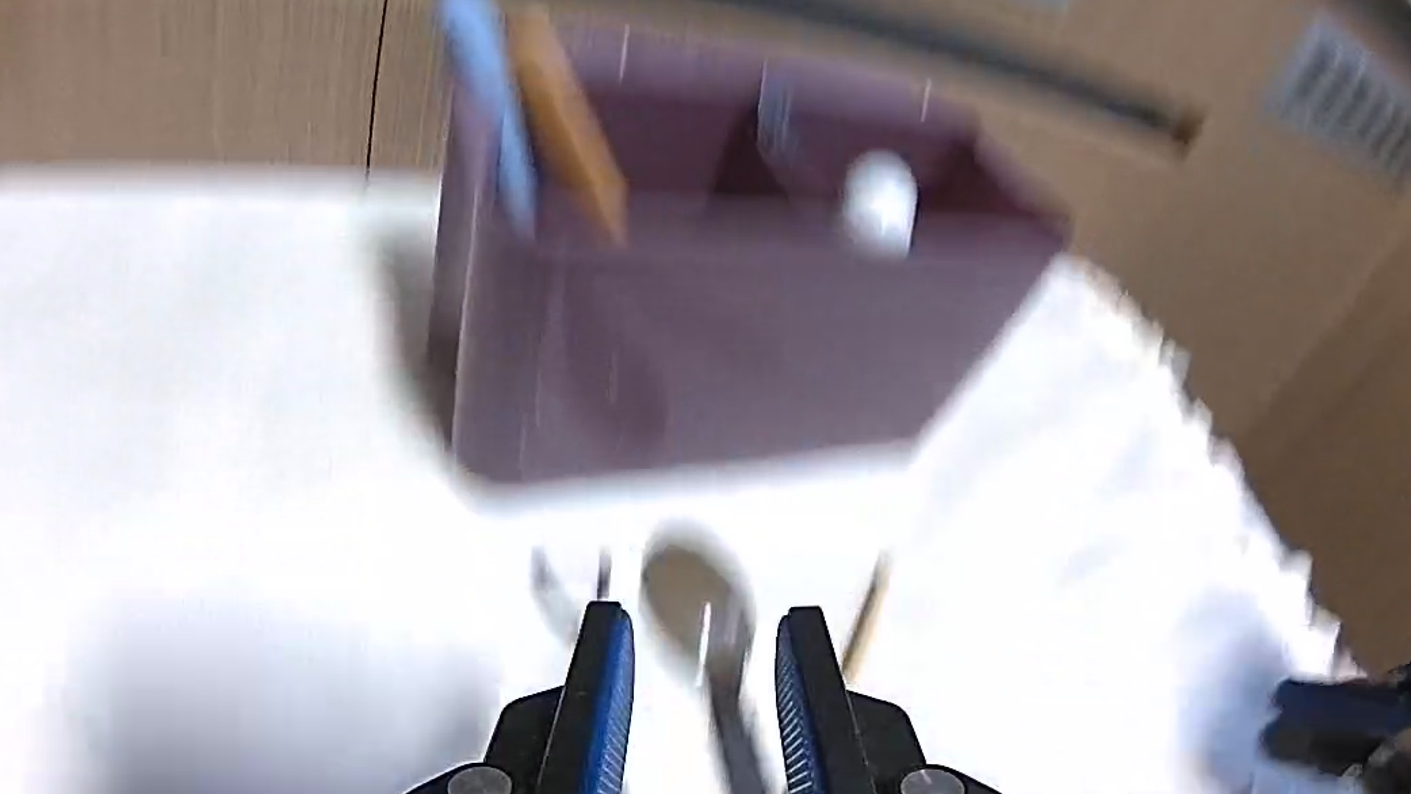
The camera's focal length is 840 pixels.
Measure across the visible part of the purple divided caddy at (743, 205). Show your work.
Physical span: about 13.1 cm
Opposite edges: (728, 46), (767, 456)
Apparent span = sqrt((767 - 728)^2 + (456 - 46)^2) = 412 px
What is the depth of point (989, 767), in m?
0.226
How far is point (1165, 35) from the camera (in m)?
0.359
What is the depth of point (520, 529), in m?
0.236
